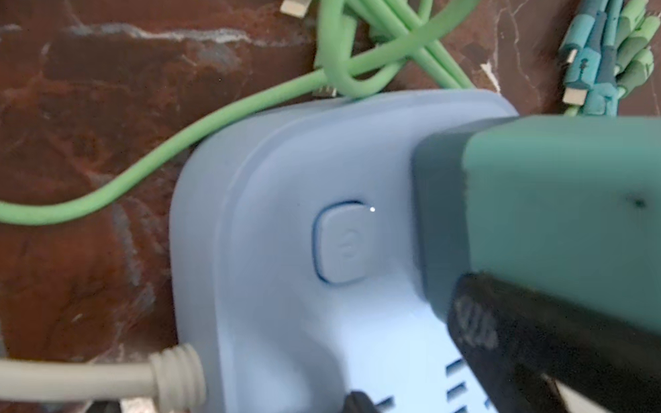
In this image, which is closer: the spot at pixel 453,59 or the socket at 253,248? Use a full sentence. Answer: Of the spot at pixel 453,59 and the socket at 253,248, the shallower in depth is the socket at 253,248.
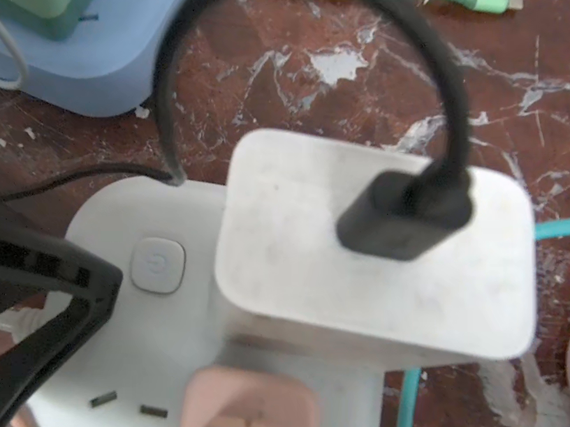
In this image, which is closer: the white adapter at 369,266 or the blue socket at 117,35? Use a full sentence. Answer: Of the white adapter at 369,266 and the blue socket at 117,35, the shallower in depth is the white adapter.
